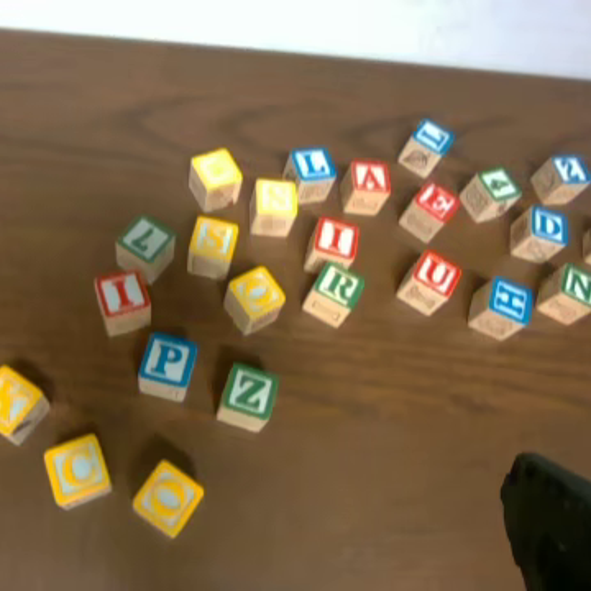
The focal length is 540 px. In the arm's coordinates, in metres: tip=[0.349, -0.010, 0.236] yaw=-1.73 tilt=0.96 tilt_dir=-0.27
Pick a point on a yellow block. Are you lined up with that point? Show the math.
Yellow block: at (169, 498)
Where the gripper would land if lowered vertically: (167, 550)
Offset right in the image ≈ -0.001 m
Offset up in the image ≈ 0.025 m
Image right, in the arm's axes = (cos(yaw), sin(yaw)) = (cos(-1.73), sin(-1.73)) = (-0.159, -0.987)
Image up, in the arm's axes = (-sin(yaw), cos(yaw)) = (0.987, -0.159)
Move = offset right × image right + offset up × image up = -0.001 × (-0.159, -0.987) + 0.025 × (0.987, -0.159) = (0.025, -0.003) m
New position = tip + move = (0.349, -0.010) + (0.025, -0.003) = (0.374, -0.013) m
Length of the move = √(0.025² + (-0.003)²) = 0.025 m
Lined up (within 0.02 m)? 0.025 ≥ 0.02, so no
